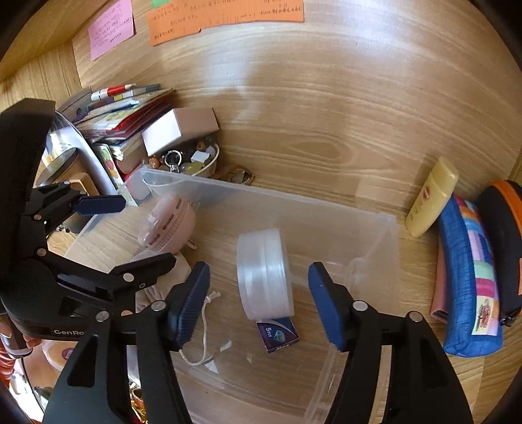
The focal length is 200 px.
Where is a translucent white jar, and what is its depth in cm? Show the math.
Location: (264, 274)
Edges: (237, 279), (289, 271)
Apparent size = √((289 - 237)² + (279 - 271)²) = 53 px
Actual size ≈ 3.4 cm
Distance = focal length × actual size / apparent size = 200 × 3.4 / 53 = 12.8 cm
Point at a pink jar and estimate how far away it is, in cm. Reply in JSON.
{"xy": [166, 225], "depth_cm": 15.9}
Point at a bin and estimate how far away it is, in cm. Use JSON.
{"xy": [261, 192], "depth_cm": 15.5}
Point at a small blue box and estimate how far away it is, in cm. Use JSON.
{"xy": [277, 333], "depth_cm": 14.0}
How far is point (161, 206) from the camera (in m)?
0.172
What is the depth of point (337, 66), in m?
0.150
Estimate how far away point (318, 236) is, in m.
0.168
